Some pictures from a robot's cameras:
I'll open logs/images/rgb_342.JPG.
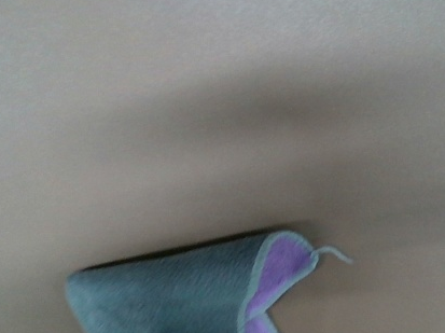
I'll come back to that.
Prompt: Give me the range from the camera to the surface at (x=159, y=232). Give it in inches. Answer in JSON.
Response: {"result_in": 10.5}

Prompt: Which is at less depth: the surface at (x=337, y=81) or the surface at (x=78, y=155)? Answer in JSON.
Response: {"result": "surface at (x=337, y=81)"}

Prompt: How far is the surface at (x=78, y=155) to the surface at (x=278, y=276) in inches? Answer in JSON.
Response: {"result_in": 5.6}

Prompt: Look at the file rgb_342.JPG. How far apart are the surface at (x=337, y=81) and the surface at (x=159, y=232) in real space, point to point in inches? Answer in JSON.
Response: {"result_in": 5.5}

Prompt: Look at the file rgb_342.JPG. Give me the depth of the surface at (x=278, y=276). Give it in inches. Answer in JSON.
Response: {"result_in": 9.9}

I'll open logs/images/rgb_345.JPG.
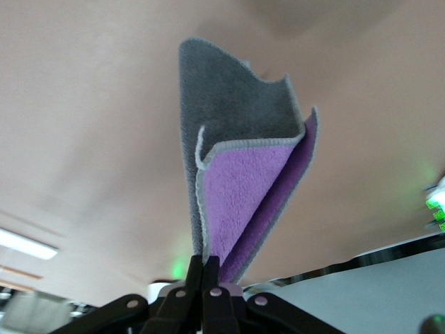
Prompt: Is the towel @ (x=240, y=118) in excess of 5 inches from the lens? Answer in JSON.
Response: {"result": true}

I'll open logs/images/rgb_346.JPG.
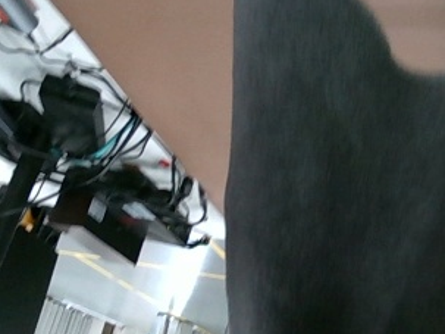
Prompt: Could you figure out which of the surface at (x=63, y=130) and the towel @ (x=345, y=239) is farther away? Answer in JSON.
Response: {"result": "surface at (x=63, y=130)"}

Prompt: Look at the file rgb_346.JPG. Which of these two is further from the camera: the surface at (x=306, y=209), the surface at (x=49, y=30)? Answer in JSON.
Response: {"result": "surface at (x=49, y=30)"}

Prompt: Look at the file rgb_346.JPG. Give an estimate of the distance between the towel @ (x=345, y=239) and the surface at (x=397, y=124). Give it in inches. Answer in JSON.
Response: {"result_in": 1.6}

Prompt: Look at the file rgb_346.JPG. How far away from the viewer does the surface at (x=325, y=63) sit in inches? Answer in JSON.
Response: {"result_in": 7.4}

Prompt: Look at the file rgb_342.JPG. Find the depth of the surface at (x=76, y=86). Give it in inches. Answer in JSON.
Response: {"result_in": 9.6}

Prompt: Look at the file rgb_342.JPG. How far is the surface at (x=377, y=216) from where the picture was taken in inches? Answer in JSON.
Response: {"result_in": 9.2}

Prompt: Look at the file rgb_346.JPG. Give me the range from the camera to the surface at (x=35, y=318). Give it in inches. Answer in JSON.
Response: {"result_in": 44.6}

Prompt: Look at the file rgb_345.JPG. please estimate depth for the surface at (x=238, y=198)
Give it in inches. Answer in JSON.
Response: {"result_in": 6.8}

